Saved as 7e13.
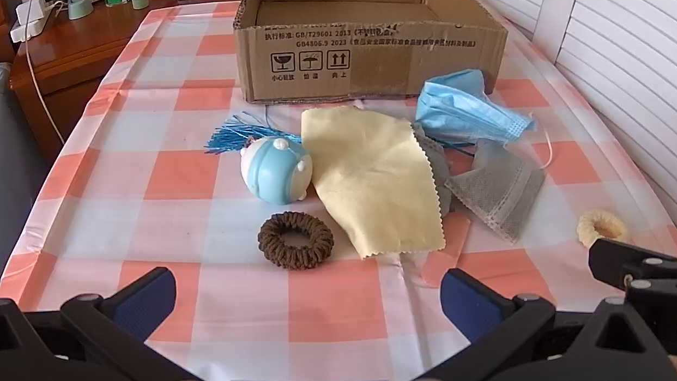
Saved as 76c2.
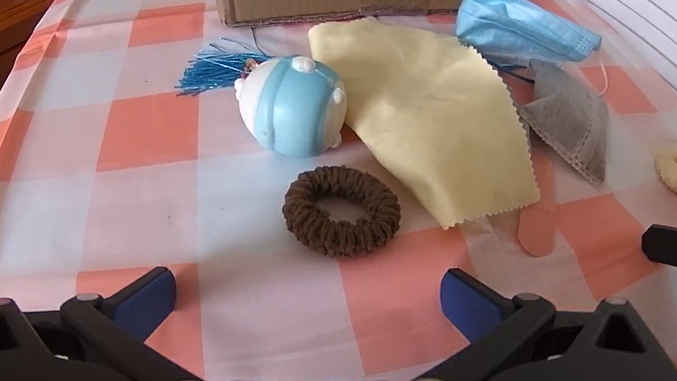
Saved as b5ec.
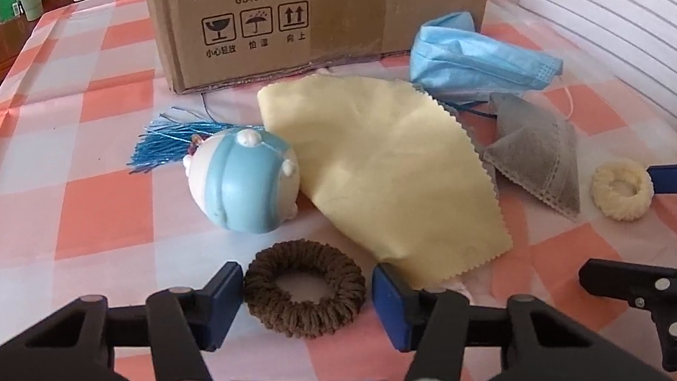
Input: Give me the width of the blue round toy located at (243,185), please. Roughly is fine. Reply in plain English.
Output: The blue round toy located at (243,185) is approximately 45 mm in width.
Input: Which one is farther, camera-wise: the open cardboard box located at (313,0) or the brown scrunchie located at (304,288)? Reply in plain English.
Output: Of the open cardboard box located at (313,0) and the brown scrunchie located at (304,288), the more remote from the camera is the open cardboard box.
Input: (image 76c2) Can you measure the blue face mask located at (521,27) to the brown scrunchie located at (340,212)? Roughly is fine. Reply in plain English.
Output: distance from the blue face mask located at (521,27) to the brown scrunchie located at (340,212) is roughly 159 mm
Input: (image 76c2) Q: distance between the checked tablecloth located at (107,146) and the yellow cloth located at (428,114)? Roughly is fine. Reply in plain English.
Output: Straight-line distance, the checked tablecloth located at (107,146) to the yellow cloth located at (428,114): 159 mm.
